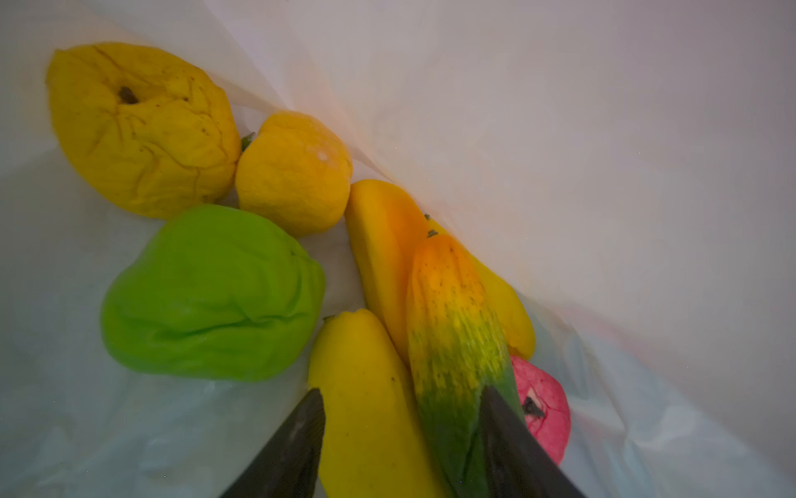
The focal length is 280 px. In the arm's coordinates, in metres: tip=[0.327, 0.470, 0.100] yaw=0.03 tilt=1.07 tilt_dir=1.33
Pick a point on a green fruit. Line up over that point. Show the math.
Green fruit: at (210, 293)
Spot straight below the gripper: (361, 407)
Error right in the image ≈ -0.065 m
Error up in the image ≈ 0.033 m
Image right, in the arm's axes = (cos(yaw), sin(yaw)) = (cos(0.03), sin(0.03)) = (1.000, 0.030)
Image up, in the arm's axes = (-sin(yaw), cos(yaw)) = (-0.030, 1.000)
Move = error right × image right + error up × image up = -0.065 × (1.000, 0.030) + 0.033 × (-0.030, 1.000) = (-0.066, 0.031) m
Target = tip + move = (0.327, 0.470) + (-0.066, 0.031) = (0.261, 0.501) m
Length of the move = √((-0.066)² + 0.031²) = 0.073 m
Lined up already (within 0.02 m)? 0.073 ≥ 0.02, so no
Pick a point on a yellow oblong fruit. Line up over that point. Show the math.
Yellow oblong fruit: at (362, 388)
Spot straight below the gripper: (361, 407)
Error right in the image ≈ 0.000 m
Error up in the image ≈ 0.007 m
Image right, in the arm's axes = (cos(yaw), sin(yaw)) = (cos(0.03), sin(0.03)) = (1.000, 0.030)
Image up, in the arm's axes = (-sin(yaw), cos(yaw)) = (-0.030, 1.000)
Move = error right × image right + error up × image up = 0.000 × (1.000, 0.030) + 0.007 × (-0.030, 1.000) = (0.000, 0.007) m
Target = tip + move = (0.327, 0.470) + (0.000, 0.007) = (0.327, 0.477) m
Length of the move = √(0.000² + 0.007²) = 0.007 m
Lined up already (within 0.02 m)? 0.007 < 0.02, so yes
